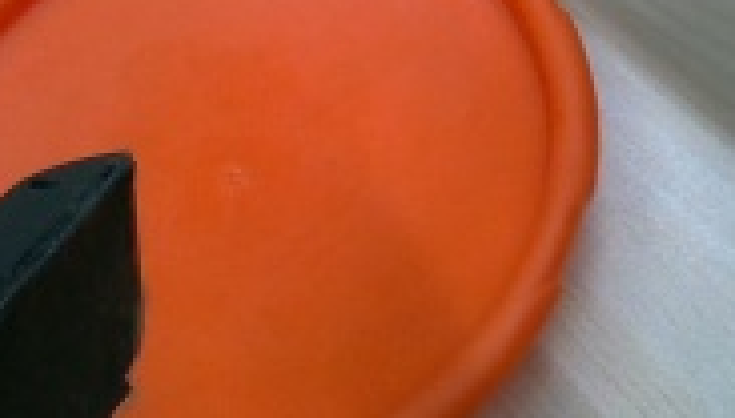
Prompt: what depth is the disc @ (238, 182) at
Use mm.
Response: 186 mm.

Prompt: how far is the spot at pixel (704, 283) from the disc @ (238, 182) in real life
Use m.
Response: 0.094 m.

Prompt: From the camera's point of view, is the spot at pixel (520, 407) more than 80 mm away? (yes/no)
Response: Yes.

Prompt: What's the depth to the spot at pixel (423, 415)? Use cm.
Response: 14.1 cm.

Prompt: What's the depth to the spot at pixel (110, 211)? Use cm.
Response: 8.9 cm.

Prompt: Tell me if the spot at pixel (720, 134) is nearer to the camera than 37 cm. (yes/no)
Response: Yes.

